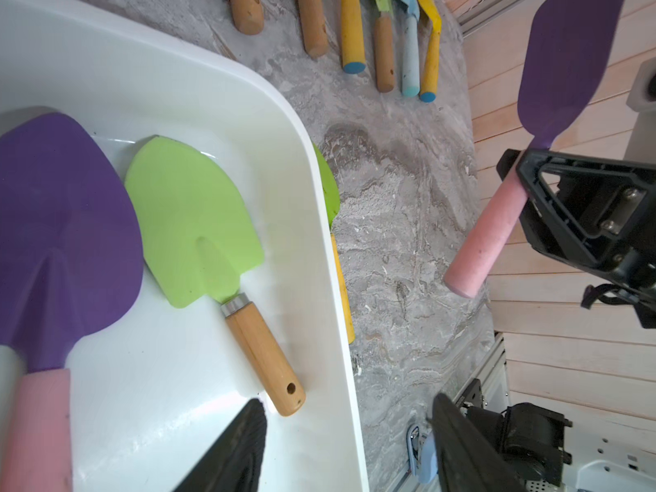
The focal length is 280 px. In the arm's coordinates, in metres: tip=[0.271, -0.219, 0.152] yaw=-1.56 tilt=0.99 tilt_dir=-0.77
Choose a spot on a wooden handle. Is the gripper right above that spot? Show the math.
Wooden handle: pixel (256, 340)
Spot straight below the gripper: (205, 356)
Gap right in the picture ≈ 0.024 m
Gap up in the picture ≈ 0.010 m
Picture right, in the arm's axes = (cos(yaw), sin(yaw)) = (cos(-1.56), sin(-1.56)) = (0.011, -1.000)
Picture up, in the arm's axes = (-sin(yaw), cos(yaw)) = (1.000, 0.011)
Move = gap right × picture right + gap up × picture up = 0.024 × (0.011, -1.000) + 0.010 × (1.000, 0.011) = (0.010, -0.024) m
Target = tip + move = (0.271, -0.219) + (0.010, -0.024) = (0.281, -0.243) m
Distance to move = √(0.010² + (-0.024)²) = 0.026 m
Lined up (within 0.02 m)? 0.026 ≥ 0.02, so no
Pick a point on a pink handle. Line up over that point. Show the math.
Pink handle: pixel (502, 206)
Spot straight below the gripper: (205, 356)
Gap right in the picture ≈ 0.111 m
Gap up in the picture ≈ 0.089 m
Picture right, in the arm's axes = (cos(yaw), sin(yaw)) = (cos(-1.56), sin(-1.56)) = (0.011, -1.000)
Picture up, in the arm's axes = (-sin(yaw), cos(yaw)) = (1.000, 0.011)
Move = gap right × picture right + gap up × picture up = 0.111 × (0.011, -1.000) + 0.089 × (1.000, 0.011) = (0.090, -0.110) m
Target = tip + move = (0.271, -0.219) + (0.090, -0.110) = (0.361, -0.329) m
Distance to move = √(0.090² + (-0.110)²) = 0.142 m
Already lined up (within 0.02 m)? 0.142 ≥ 0.02, so no
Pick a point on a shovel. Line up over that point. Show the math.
Shovel: pixel (201, 244)
Spot straight below the gripper: (205, 356)
Gap right in the picture ≈ -0.011 m
Gap up in the picture ≈ 0.068 m
Picture right, in the arm's axes = (cos(yaw), sin(yaw)) = (cos(-1.56), sin(-1.56)) = (0.011, -1.000)
Picture up, in the arm's axes = (-sin(yaw), cos(yaw)) = (1.000, 0.011)
Move = gap right × picture right + gap up × picture up = -0.011 × (0.011, -1.000) + 0.068 × (1.000, 0.011) = (0.068, 0.012) m
Target = tip + move = (0.271, -0.219) + (0.068, 0.012) = (0.339, -0.207) m
Distance to move = √(0.068² + 0.012²) = 0.069 m
Already lined up (within 0.02 m)? 0.069 ≥ 0.02, so no
